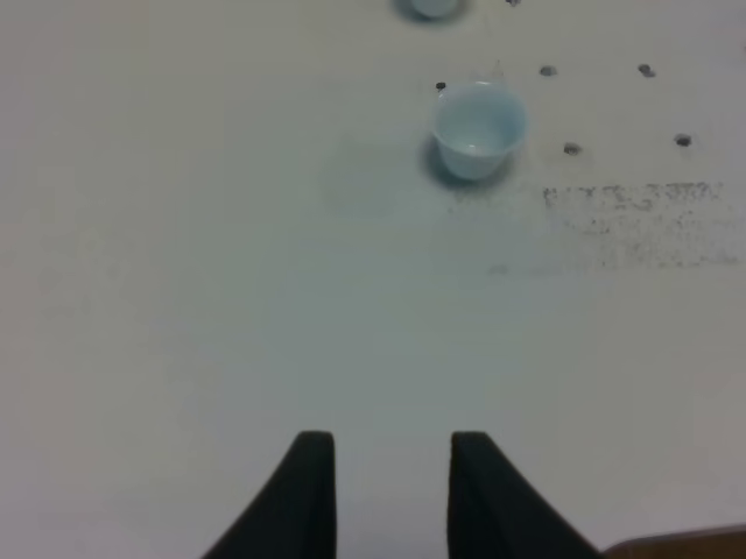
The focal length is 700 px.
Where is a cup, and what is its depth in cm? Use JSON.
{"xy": [480, 117], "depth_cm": 42.3}
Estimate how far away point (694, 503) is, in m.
0.330
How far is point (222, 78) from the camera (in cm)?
47.0
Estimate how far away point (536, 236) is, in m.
0.407
